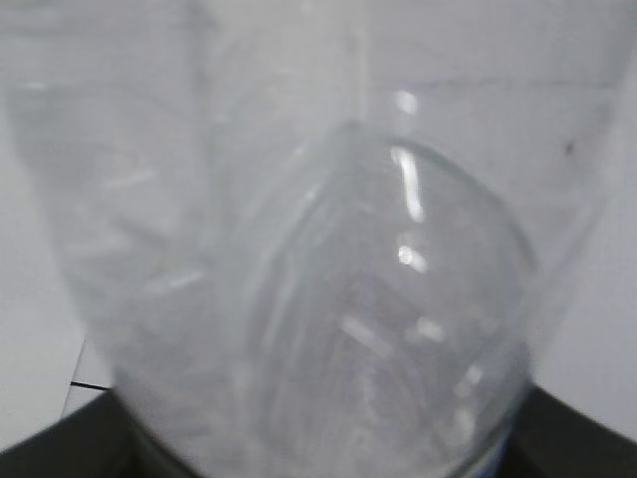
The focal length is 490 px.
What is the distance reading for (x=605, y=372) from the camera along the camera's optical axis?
0.35 m

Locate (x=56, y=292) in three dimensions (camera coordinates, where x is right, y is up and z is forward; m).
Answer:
(-0.273, -0.074, 0.508)

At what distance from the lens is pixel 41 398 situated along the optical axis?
1.627 feet

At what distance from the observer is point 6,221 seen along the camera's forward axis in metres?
0.44

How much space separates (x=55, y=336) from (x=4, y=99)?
0.24 m

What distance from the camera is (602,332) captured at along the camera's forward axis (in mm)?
361

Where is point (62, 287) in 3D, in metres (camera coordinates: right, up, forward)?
(-0.271, -0.070, 0.516)

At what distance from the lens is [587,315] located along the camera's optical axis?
366 millimetres

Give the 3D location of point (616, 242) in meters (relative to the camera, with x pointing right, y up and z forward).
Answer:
(0.226, -0.017, 0.377)

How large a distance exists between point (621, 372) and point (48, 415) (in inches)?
20.75

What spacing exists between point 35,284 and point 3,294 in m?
0.04

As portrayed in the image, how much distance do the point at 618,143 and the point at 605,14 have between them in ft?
0.38

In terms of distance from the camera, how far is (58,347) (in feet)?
1.69

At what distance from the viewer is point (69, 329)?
530 millimetres

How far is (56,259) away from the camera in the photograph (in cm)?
50.5

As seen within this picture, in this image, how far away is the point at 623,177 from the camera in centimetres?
39.0
